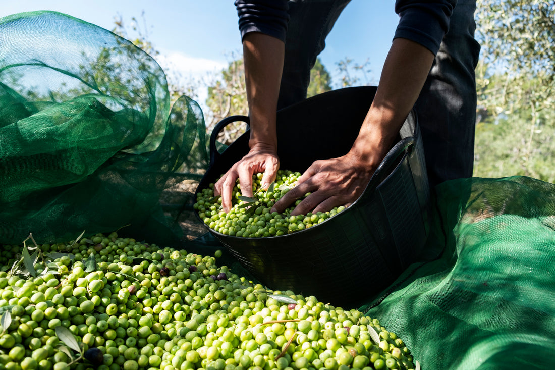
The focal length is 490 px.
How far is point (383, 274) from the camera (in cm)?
87.2
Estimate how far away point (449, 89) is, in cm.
110.7
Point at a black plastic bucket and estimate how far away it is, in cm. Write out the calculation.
Location: (354, 229)
Endpoints: (326, 93), (346, 304)
Size in pixels = √((346 − 326)² + (304 − 93)²) = 212 px
Physical size ≈ 37.0 cm
Depth = focal length × physical size ÷ size in pixels = 490 × 37.0 ÷ 212 = 85.5 cm
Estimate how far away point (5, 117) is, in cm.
89.1
